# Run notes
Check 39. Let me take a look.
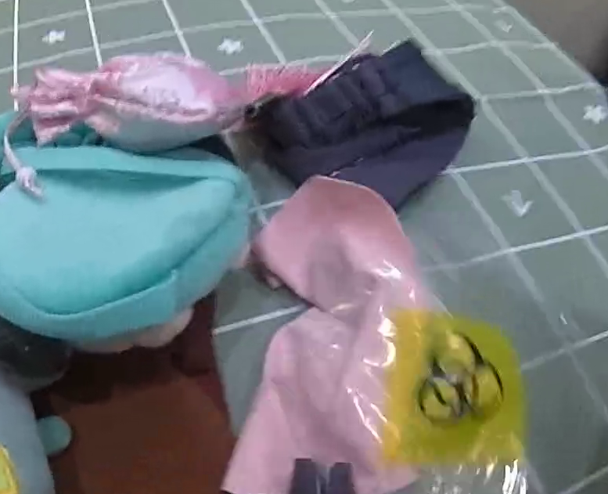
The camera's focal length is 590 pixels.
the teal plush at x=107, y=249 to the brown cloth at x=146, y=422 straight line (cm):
5.5
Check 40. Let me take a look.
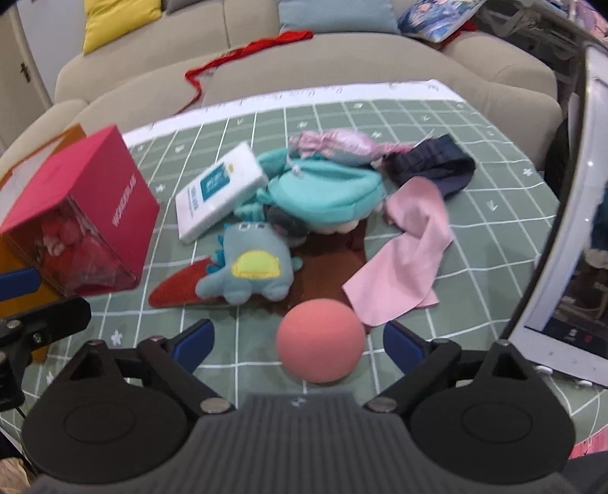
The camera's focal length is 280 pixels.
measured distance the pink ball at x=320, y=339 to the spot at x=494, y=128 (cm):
42.7
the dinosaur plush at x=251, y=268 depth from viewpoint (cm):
18.4
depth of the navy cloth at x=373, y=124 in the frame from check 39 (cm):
24.1
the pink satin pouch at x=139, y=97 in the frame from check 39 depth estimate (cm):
17.8
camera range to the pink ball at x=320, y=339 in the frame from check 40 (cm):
14.7
